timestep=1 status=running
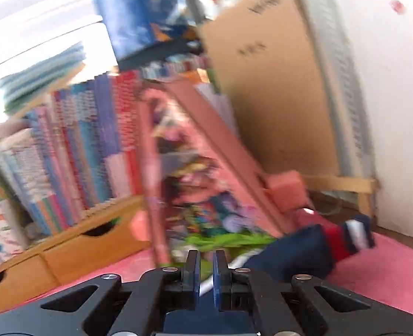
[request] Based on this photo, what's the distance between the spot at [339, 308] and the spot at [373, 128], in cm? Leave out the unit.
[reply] 25.4
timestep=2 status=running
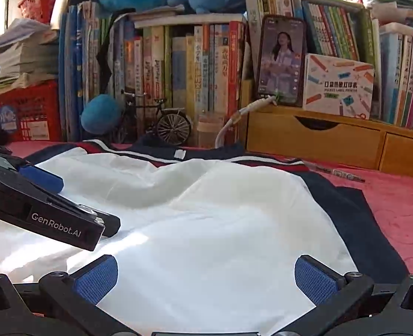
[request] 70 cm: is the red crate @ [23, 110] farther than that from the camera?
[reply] No
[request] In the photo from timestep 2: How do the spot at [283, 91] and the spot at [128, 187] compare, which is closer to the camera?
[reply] spot at [128, 187]
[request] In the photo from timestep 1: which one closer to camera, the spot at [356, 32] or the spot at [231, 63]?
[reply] spot at [356, 32]
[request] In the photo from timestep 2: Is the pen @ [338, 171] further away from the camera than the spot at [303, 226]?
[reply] Yes
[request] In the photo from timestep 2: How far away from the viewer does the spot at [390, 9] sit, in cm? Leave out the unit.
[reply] 36.0
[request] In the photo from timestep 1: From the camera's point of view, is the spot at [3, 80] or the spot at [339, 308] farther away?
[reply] spot at [3, 80]
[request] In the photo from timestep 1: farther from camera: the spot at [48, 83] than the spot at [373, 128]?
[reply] Yes
